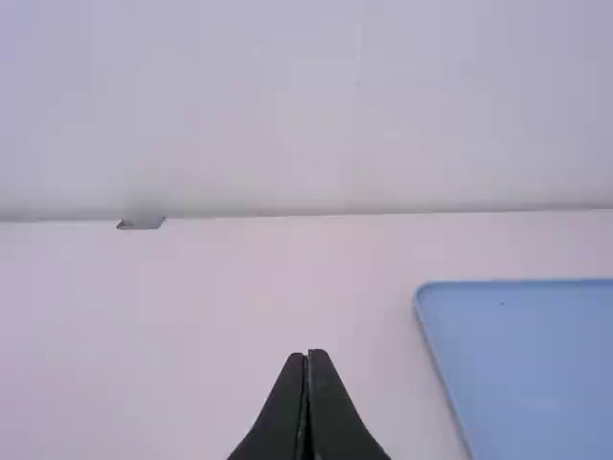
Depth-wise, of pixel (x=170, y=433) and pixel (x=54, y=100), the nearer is pixel (x=170, y=433).
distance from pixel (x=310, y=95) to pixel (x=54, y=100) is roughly 35.8 cm
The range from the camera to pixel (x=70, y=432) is 28.4 cm.
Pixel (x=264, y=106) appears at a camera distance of 52.5 cm.
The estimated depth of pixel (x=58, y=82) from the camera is 50.7 cm.
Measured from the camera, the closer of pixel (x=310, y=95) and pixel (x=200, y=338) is pixel (x=200, y=338).
